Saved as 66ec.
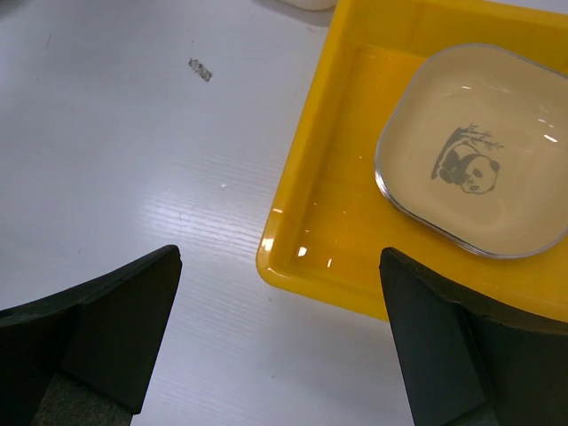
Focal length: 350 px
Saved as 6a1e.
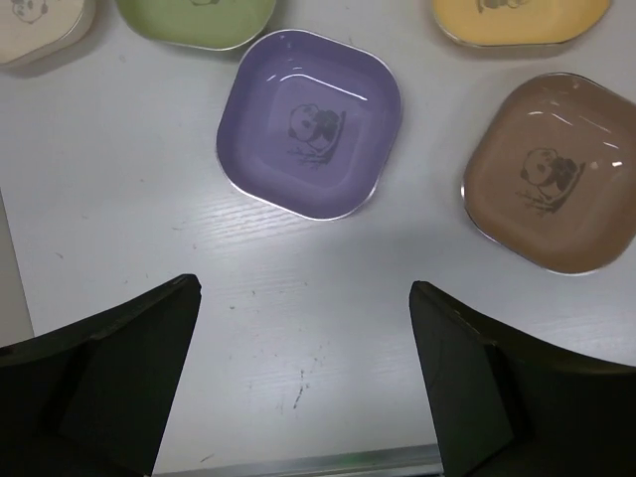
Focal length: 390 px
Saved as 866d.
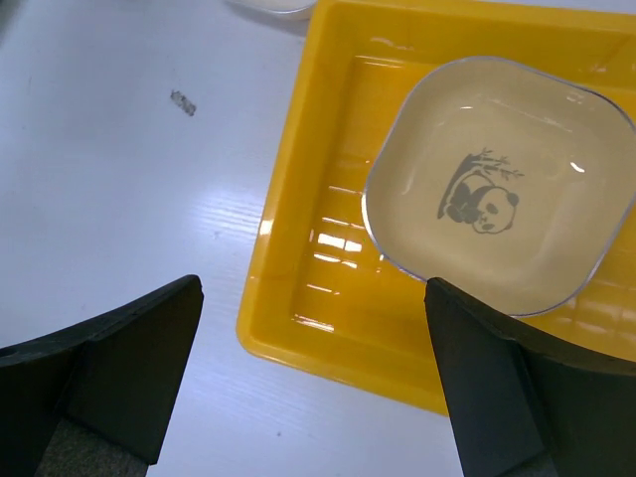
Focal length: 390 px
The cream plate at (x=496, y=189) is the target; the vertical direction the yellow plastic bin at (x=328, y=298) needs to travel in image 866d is up.
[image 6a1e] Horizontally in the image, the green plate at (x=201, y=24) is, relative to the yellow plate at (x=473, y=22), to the left.
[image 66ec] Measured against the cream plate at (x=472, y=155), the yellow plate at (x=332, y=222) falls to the left in the image.
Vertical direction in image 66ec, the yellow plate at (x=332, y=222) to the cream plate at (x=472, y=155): up.
